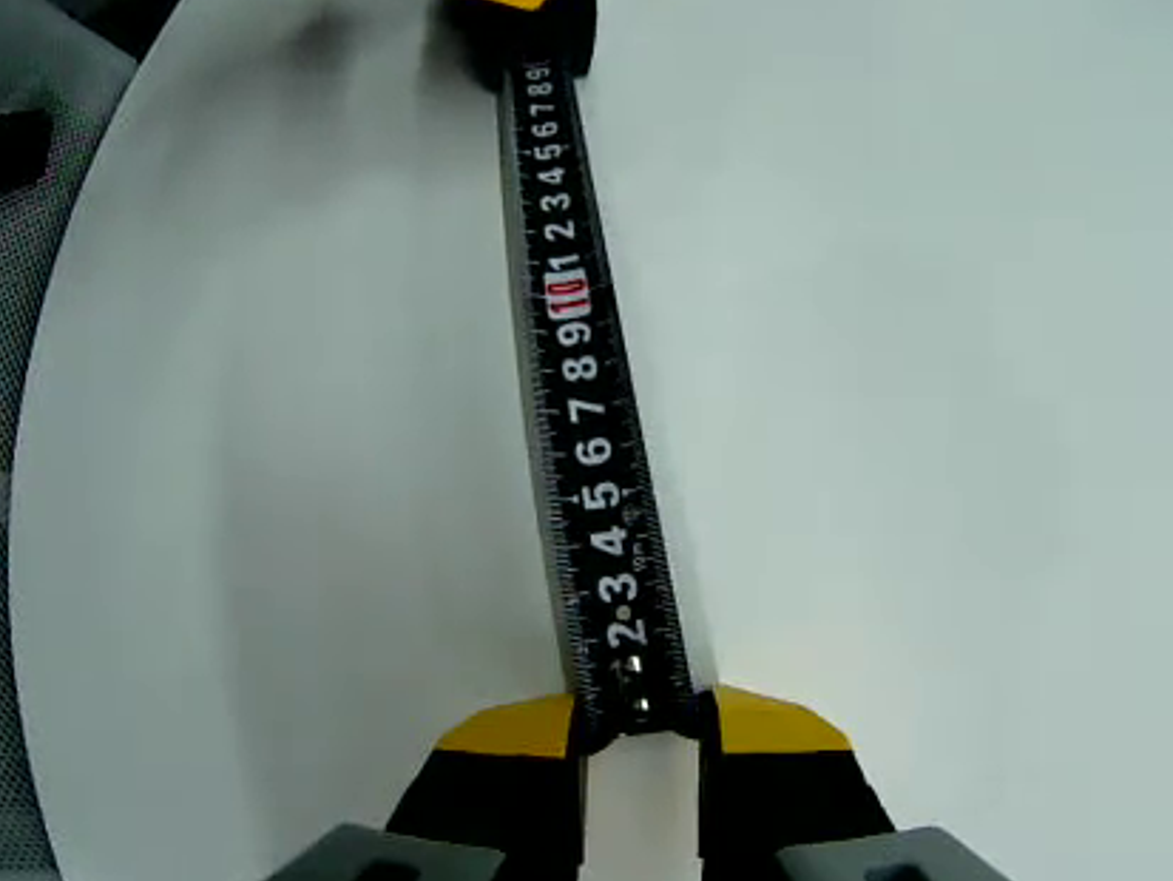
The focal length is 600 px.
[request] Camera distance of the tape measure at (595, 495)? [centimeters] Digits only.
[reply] 12.0
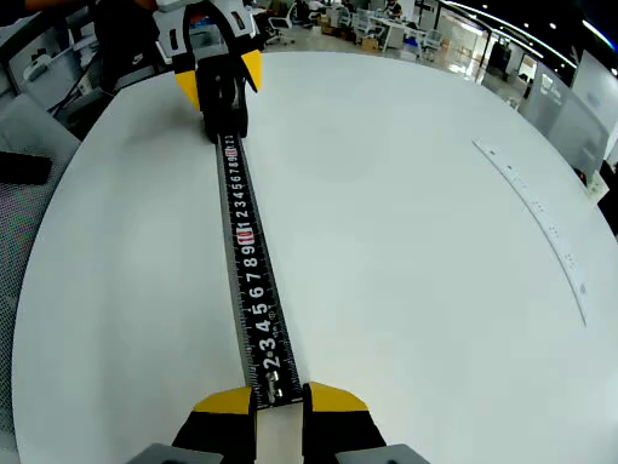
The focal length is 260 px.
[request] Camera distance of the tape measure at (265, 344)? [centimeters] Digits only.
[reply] 12.4
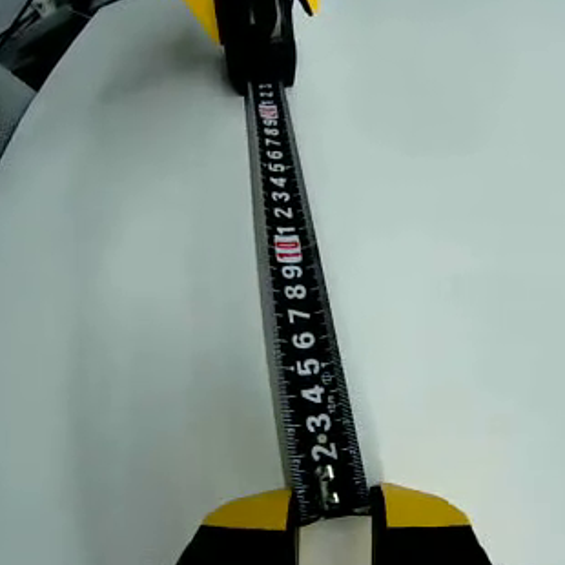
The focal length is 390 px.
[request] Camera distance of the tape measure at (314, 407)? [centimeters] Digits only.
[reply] 12.6
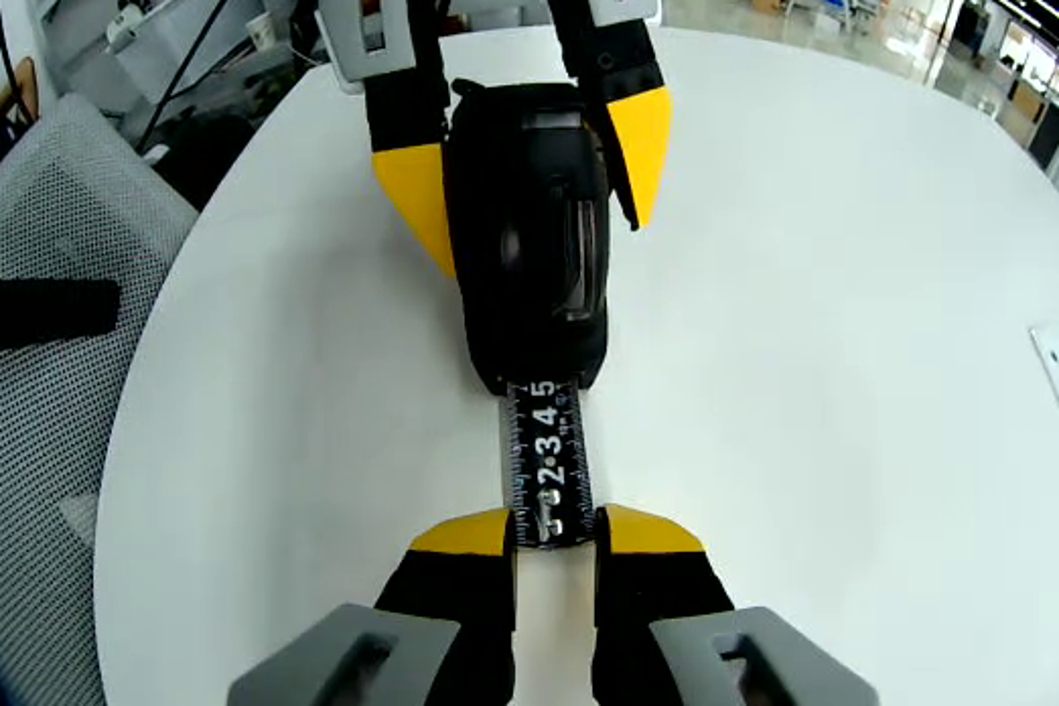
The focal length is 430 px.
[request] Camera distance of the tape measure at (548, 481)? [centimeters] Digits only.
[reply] 11.9
